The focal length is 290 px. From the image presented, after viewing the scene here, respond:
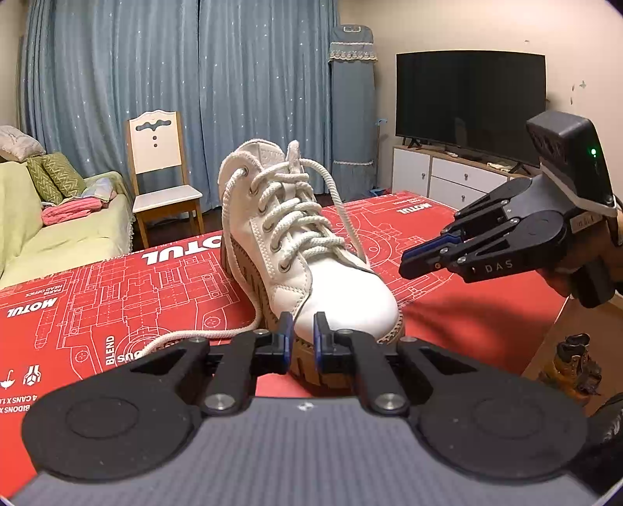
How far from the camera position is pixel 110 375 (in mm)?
61

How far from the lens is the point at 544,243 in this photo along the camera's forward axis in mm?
141

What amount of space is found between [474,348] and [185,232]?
2194 mm

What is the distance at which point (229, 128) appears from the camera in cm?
223.6

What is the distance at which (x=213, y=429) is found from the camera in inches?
1.93

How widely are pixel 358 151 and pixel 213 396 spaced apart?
8.641 ft

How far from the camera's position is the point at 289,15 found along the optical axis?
202.4 cm

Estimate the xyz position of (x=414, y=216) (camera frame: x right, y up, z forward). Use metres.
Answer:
(0.186, 0.054, 0.472)

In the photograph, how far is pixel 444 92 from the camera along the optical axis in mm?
1650

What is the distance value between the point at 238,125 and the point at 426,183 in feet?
5.22

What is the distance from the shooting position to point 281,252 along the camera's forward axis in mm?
204

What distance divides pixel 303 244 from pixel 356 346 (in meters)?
0.12

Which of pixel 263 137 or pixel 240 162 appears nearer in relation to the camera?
pixel 240 162

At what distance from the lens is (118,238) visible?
1.20 meters

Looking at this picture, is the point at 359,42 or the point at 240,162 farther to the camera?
the point at 359,42

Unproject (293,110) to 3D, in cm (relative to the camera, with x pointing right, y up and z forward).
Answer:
(-10.9, 126.5, 245.6)

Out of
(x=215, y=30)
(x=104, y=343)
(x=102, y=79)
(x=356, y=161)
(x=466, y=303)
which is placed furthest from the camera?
(x=356, y=161)

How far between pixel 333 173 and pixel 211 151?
1151 millimetres

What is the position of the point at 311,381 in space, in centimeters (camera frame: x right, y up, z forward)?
(0.4, -9.1, 18.5)

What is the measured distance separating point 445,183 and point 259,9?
215.1cm

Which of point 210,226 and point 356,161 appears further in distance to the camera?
point 356,161

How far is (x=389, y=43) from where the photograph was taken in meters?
2.01

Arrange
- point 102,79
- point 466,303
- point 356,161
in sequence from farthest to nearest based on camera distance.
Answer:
1. point 356,161
2. point 102,79
3. point 466,303
